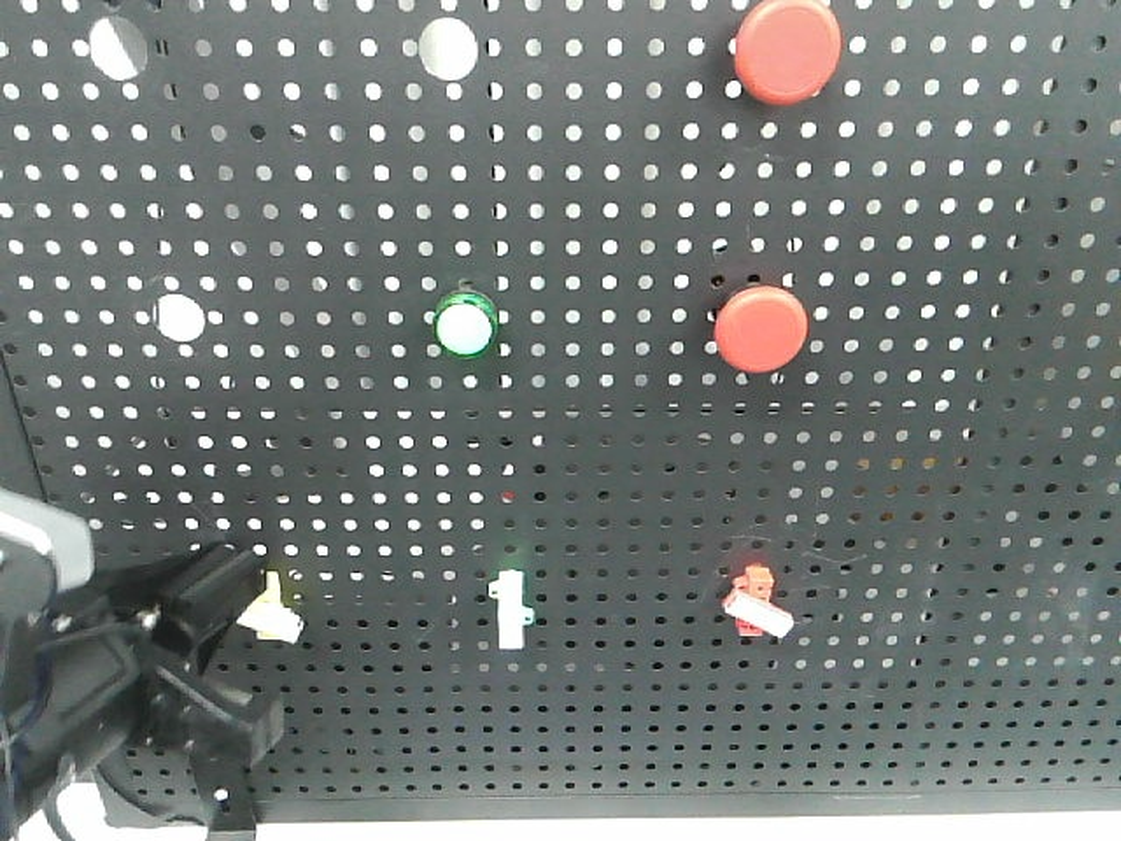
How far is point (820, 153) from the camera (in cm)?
35.6
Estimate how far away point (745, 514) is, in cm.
43.1
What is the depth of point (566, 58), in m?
0.337
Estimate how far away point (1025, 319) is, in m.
0.390
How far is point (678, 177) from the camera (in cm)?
35.8
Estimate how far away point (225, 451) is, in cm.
41.5
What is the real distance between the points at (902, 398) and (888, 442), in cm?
2.4
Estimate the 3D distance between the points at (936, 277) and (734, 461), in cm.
12.2
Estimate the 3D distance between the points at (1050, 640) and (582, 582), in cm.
26.0
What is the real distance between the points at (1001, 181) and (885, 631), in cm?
24.0
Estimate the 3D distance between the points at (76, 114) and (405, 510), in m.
0.220
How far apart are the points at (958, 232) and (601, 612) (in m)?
0.251
